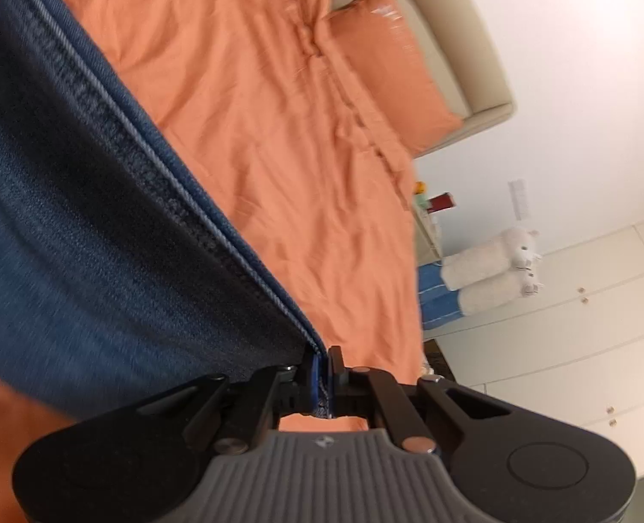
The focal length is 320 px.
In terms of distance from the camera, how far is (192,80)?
1.079ft

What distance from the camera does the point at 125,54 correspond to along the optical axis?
0.249 metres

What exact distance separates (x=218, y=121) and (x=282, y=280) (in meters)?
0.212

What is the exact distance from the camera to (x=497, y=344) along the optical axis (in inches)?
72.75

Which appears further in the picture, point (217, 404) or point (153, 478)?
point (217, 404)

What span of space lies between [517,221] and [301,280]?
1.924 metres

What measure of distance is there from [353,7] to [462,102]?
0.661 m

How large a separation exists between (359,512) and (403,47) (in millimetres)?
1199

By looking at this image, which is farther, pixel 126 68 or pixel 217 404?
pixel 126 68

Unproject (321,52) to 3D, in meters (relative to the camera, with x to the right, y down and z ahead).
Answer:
(-0.003, -0.570, 0.742)

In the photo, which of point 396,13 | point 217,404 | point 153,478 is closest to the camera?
point 153,478

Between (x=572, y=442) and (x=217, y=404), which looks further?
(x=217, y=404)

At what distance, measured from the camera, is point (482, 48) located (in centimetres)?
100.5

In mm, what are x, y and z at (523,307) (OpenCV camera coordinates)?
(1371, 301, 1859)

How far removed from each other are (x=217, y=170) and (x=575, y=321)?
219.0cm

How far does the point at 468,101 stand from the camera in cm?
121.4

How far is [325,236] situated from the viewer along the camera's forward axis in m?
0.468

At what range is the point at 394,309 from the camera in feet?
1.915

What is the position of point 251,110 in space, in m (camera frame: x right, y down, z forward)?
(-0.101, -0.217, 0.418)

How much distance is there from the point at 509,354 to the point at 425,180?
1224 millimetres

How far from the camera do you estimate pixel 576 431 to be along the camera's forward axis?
47 millimetres

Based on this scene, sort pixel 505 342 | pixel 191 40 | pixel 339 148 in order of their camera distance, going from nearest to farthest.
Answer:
pixel 191 40 → pixel 339 148 → pixel 505 342

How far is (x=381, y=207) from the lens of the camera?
740 millimetres
